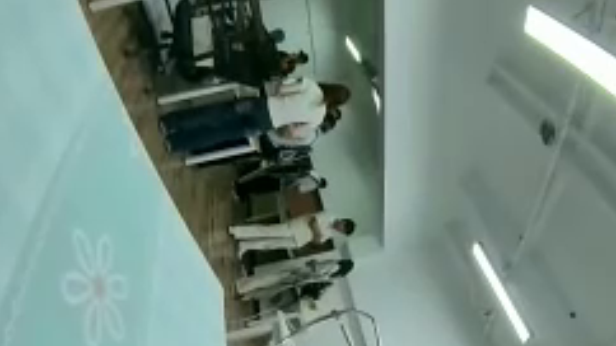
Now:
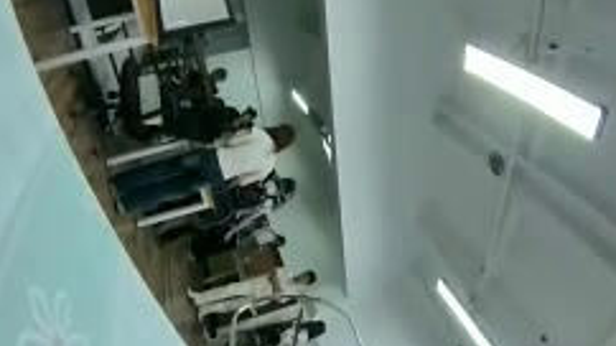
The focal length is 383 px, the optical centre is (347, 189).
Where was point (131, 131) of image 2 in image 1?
[182, 71]
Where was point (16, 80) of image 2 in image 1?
[65, 31]
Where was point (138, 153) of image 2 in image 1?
[189, 94]
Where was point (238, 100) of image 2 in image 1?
[290, 44]
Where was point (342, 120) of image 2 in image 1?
[392, 76]
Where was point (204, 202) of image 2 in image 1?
[251, 145]
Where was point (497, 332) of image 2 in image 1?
[527, 302]
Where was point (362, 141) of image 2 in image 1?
[411, 99]
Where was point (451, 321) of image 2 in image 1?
[483, 286]
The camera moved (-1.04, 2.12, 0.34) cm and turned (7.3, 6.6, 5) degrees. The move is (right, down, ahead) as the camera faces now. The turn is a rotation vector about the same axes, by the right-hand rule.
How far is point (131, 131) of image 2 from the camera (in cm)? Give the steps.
Match in image 1: (182, 71)
Lens distortion: too large to triangulate
Depth ~ 256.8 cm
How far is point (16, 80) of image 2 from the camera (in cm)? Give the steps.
Match in image 1: (65, 31)
Lens distortion: too large to triangulate
Depth ~ 41.5 cm
